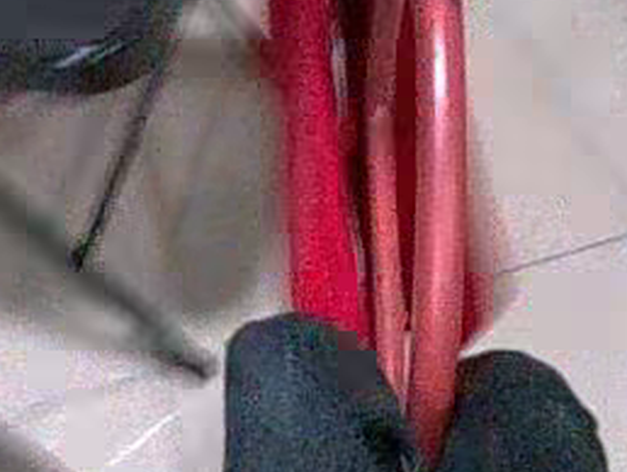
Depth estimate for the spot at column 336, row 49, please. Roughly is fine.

Its depth is about 15 cm.

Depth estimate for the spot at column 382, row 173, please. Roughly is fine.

Its depth is about 12 cm.

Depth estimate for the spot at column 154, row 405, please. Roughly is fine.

Its depth is about 98 cm.

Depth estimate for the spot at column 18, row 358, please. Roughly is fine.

Its depth is about 102 cm.

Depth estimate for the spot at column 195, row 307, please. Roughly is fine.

Its depth is about 105 cm.

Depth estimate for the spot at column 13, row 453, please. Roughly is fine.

Its depth is about 46 cm.

